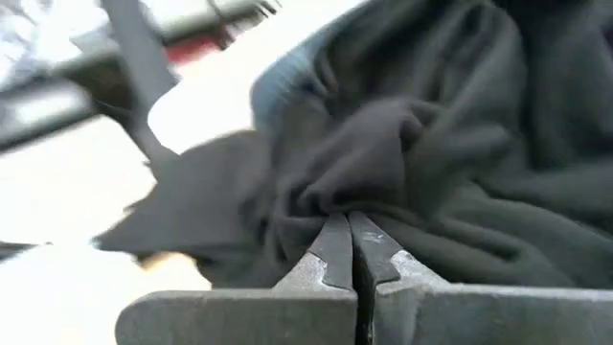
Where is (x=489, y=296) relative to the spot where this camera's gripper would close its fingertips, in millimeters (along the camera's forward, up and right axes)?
(-75, 5, 9)

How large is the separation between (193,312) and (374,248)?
5.0cm

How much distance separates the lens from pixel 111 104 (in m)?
0.63

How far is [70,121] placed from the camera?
607 mm

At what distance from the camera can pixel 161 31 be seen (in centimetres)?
58.5

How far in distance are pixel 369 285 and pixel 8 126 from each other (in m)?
0.79

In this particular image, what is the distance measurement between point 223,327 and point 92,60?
0.70 meters

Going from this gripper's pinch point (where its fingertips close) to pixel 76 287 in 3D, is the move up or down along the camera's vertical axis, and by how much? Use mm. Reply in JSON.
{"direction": "down", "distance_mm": 82}

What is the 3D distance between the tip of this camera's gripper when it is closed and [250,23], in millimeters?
627

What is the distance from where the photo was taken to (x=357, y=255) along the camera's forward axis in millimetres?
78

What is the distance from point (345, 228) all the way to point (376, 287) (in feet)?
0.10

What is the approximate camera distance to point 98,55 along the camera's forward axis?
572 mm

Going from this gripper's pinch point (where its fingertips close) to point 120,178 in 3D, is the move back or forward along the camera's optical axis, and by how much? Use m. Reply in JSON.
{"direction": "forward", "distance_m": 0.401}

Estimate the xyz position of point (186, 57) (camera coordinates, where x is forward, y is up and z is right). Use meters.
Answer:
(0.632, 0.239, -0.251)

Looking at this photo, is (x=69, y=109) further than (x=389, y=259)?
Yes

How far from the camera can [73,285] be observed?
274 millimetres

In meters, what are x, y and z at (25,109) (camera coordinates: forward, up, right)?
(0.613, 0.128, -0.565)

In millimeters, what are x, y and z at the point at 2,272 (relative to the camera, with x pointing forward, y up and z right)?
(273, -87, -271)

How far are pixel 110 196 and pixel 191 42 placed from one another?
0.34 metres

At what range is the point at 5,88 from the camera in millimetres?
652

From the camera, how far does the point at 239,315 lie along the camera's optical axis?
0.04 metres

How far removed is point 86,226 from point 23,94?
0.42 metres

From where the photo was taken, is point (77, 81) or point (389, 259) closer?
point (389, 259)

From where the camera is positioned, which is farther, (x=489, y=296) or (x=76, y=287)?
(x=76, y=287)

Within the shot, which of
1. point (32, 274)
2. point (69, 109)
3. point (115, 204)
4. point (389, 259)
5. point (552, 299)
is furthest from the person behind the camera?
point (69, 109)

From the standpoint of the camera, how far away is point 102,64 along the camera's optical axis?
580mm

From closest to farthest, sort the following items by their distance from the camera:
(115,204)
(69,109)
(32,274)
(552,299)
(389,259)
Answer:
1. (552,299)
2. (389,259)
3. (32,274)
4. (115,204)
5. (69,109)
